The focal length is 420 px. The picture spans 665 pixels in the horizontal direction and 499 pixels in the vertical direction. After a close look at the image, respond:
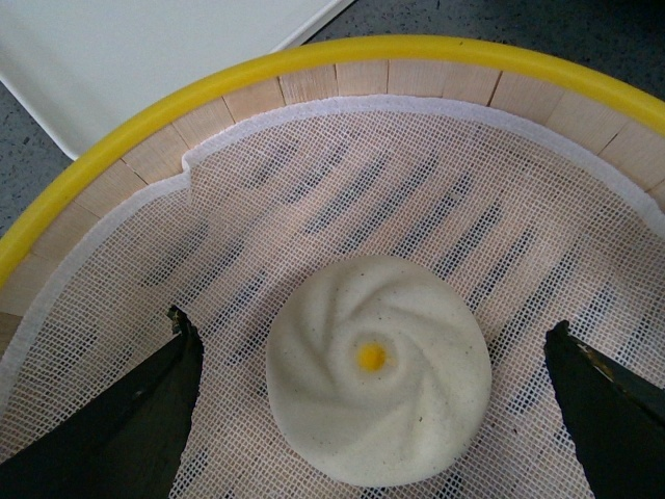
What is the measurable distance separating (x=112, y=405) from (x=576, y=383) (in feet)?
0.30

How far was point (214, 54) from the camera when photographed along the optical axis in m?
0.20

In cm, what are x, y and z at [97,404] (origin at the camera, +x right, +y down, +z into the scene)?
(-4.0, 2.6, 7.1)

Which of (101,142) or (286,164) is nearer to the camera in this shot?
(101,142)

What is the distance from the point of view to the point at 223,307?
130 mm

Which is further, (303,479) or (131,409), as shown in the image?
(303,479)

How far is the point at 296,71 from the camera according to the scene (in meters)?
0.12

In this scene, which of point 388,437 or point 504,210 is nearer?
point 388,437

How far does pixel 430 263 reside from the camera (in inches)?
5.10

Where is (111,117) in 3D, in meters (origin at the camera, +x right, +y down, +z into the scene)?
(-0.105, -0.066, 0.196)

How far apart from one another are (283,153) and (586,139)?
0.297 ft

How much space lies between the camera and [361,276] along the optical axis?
101mm

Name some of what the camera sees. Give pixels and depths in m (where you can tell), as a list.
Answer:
- bun (377, 368): 0.089 m
- mesh liner (435, 187)

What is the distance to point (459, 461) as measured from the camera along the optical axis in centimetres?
11.0

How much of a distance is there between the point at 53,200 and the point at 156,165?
0.03 meters

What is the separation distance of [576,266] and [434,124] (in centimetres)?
6.2

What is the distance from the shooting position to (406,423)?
0.09 meters

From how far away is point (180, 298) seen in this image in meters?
0.13
